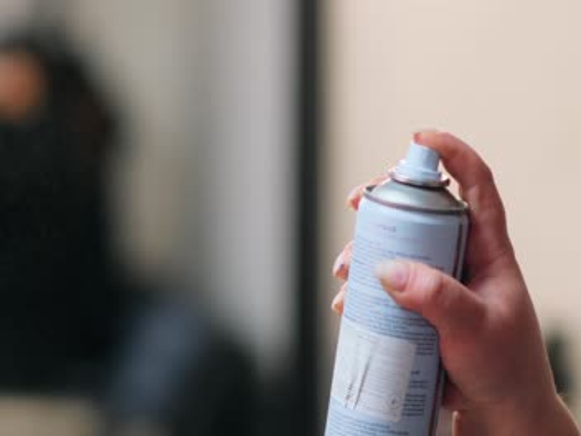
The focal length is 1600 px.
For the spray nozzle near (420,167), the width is 2.3cm.
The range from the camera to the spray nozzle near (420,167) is 86.0cm.
